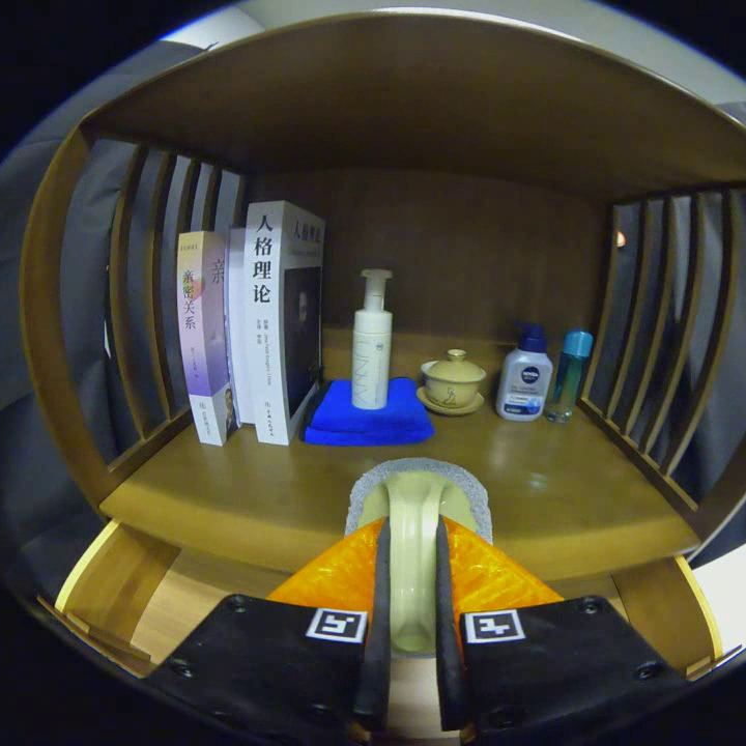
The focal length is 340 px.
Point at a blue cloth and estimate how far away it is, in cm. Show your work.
Position in the image: (394, 426)
Opposite edges: (314, 414), (425, 410)
Apparent size = sqrt((425 - 314)^2 + (414 - 410)^2) = 111 px
True size: about 12.0 cm
Depth = focal length * true size / apparent size = 340 * 12.0 / 111 = 36.8 cm
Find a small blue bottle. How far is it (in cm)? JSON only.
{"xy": [577, 343], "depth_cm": 37.3}
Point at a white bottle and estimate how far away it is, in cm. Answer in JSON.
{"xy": [526, 366], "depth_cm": 38.7}
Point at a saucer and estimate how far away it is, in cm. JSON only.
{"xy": [443, 410], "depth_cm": 40.6}
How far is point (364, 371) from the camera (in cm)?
37.2
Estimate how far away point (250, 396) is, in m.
0.321
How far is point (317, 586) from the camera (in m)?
0.080
